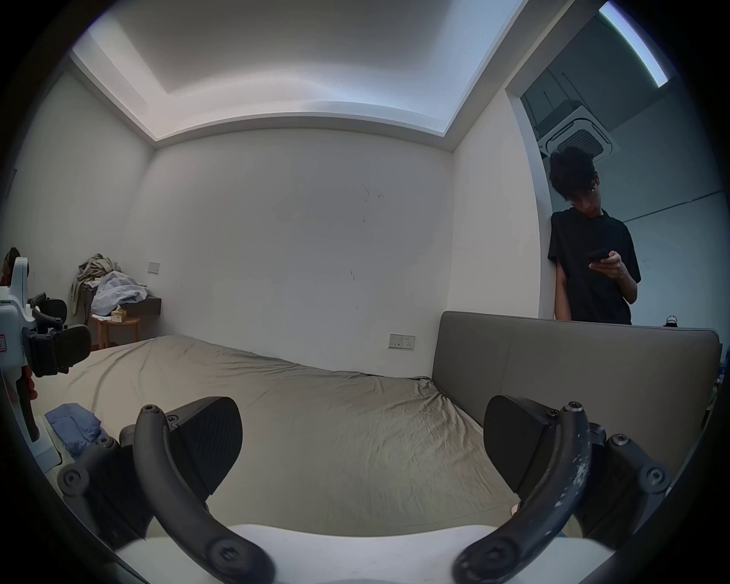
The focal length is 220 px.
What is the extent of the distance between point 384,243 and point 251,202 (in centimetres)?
103.8

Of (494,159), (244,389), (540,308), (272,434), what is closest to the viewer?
(272,434)

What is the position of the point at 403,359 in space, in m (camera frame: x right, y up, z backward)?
(0.258, -0.449, -1.403)

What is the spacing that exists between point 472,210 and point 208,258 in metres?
1.886

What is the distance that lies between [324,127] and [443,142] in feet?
3.228

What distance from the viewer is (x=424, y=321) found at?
4.664 ft

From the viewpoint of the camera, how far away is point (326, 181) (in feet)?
4.673

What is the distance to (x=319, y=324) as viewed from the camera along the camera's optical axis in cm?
137.8

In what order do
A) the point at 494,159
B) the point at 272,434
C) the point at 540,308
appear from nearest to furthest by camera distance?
the point at 272,434 → the point at 540,308 → the point at 494,159

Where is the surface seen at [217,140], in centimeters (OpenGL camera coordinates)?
(-139.3, 144.3, -137.9)

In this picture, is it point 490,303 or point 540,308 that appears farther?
point 490,303

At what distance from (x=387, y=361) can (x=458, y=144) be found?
1.789m

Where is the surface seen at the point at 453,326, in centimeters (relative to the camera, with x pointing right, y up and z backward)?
(51.7, -19.6, -119.3)

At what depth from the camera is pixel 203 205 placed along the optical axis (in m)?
1.351

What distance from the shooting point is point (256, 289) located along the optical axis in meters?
1.359

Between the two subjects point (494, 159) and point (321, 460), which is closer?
point (321, 460)

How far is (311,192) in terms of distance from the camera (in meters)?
1.414

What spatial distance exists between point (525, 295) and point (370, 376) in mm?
1026

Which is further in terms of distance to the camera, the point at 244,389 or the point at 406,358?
the point at 406,358

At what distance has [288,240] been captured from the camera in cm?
138.8

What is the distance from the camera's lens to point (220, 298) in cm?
133.5

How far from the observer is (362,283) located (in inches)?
55.44

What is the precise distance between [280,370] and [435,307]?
3.540 feet
